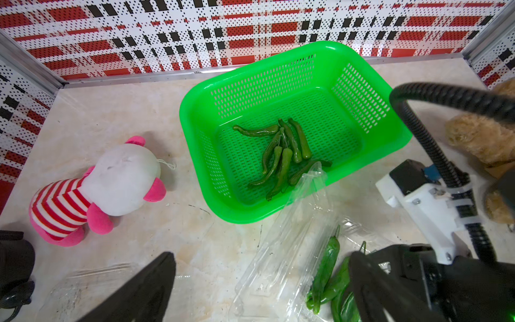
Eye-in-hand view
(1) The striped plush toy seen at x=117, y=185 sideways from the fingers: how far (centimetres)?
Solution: Left by 23.3 centimetres
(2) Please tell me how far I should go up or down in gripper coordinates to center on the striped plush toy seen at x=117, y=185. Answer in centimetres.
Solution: Down by 7.9 centimetres
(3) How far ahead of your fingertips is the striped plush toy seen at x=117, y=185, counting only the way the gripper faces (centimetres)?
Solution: Around 18.2 centimetres
